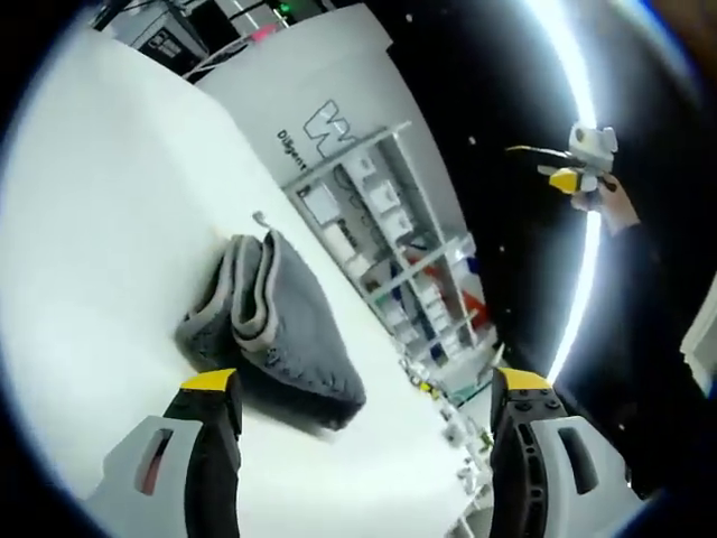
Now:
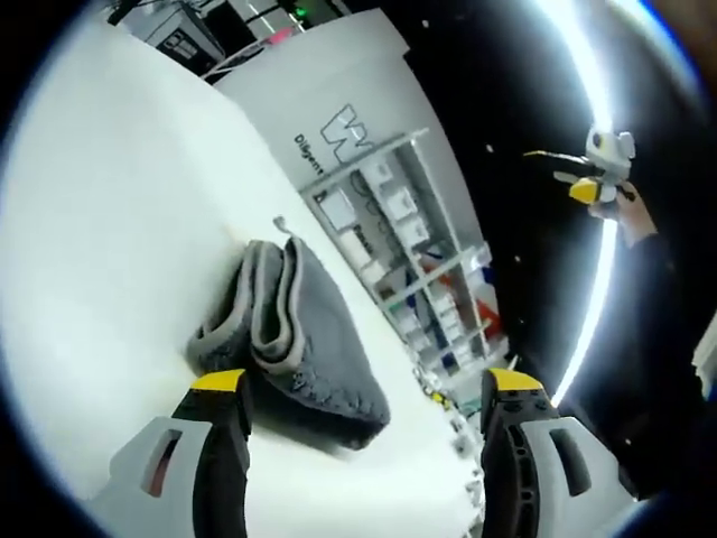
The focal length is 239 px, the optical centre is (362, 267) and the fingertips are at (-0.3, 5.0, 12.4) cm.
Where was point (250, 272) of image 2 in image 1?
[231, 264]
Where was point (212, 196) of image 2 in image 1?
[196, 196]
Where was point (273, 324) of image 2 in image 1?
[251, 308]
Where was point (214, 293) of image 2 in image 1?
[199, 283]
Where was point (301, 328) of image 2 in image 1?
[275, 310]
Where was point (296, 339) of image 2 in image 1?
[270, 319]
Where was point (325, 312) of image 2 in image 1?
[301, 298]
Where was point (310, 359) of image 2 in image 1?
[283, 337]
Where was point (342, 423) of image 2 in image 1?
[318, 402]
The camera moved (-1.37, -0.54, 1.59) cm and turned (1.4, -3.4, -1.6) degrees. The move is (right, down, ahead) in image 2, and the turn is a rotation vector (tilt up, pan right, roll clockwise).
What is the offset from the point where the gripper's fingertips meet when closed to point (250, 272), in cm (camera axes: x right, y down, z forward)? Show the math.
In image 1: (231, 264)
Lens distortion: too large to triangulate
Depth ≈ 18.6 cm
Right of the camera ≈ -9.5 cm
Down from the camera ≈ 0.5 cm
Offset = (right, down, depth) − fingertips = (-9.5, 0.5, 18.6) − (-0.3, 5.0, 12.4) = (-9.2, -4.5, 6.2) cm
Between the fingers? no
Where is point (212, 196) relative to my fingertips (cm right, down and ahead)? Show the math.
In image 1: (196, 196)
Lens distortion: too large to triangulate
Depth ≈ 23.3 cm
Right of the camera ≈ -17.8 cm
Down from the camera ≈ -8.4 cm
Offset = (right, down, depth) − fingertips = (-17.8, -8.4, 23.3) − (-0.3, 5.0, 12.4) = (-17.5, -13.4, 10.9) cm
Between the fingers? no
